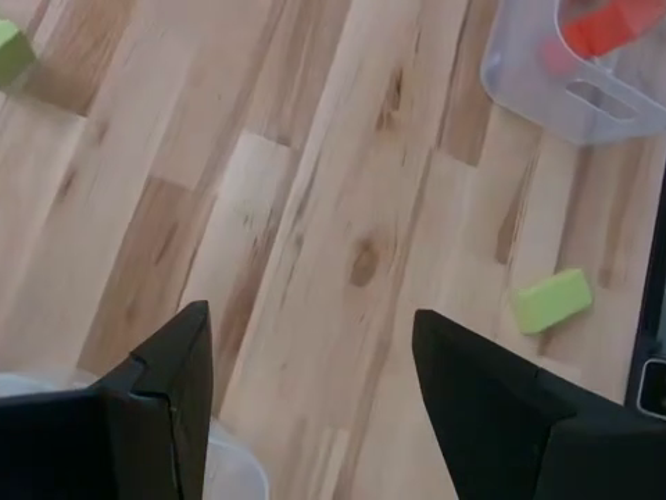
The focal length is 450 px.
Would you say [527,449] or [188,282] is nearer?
[527,449]

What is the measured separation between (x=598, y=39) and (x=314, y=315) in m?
0.294

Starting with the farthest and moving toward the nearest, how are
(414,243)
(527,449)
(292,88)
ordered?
(414,243) > (292,88) > (527,449)

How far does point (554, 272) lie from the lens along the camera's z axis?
0.369 meters

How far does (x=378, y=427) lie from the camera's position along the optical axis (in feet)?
1.009

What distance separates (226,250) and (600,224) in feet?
1.018

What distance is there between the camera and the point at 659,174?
0.419m

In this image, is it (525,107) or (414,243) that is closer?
(414,243)

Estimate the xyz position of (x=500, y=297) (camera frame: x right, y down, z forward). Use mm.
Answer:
(126, 36, 350)

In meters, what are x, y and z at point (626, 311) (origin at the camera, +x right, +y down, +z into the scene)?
(0.245, 0.052, 0.391)

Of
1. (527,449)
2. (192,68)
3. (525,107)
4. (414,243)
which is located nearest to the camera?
(527,449)

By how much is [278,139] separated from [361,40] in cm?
10.1

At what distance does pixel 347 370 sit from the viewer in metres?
0.304

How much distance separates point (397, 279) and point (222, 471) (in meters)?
0.170

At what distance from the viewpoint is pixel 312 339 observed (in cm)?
29.8

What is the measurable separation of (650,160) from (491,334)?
227 mm

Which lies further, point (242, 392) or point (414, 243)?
point (414, 243)

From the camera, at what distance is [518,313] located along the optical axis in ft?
1.159

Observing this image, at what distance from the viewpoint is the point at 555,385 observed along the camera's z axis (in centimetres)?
7.0

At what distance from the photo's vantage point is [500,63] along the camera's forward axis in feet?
1.146

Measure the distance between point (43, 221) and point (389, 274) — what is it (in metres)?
0.222

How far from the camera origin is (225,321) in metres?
0.279

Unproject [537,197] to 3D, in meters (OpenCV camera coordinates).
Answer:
(0.163, -0.041, 0.370)
